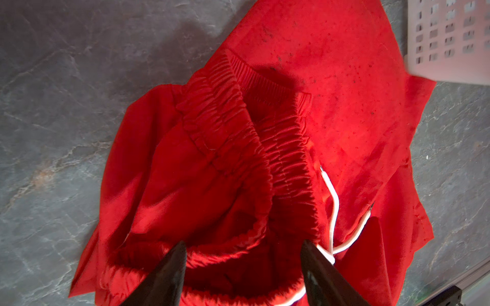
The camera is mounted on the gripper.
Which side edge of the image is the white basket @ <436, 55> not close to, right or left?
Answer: left
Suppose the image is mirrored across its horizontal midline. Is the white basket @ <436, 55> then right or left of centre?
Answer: right
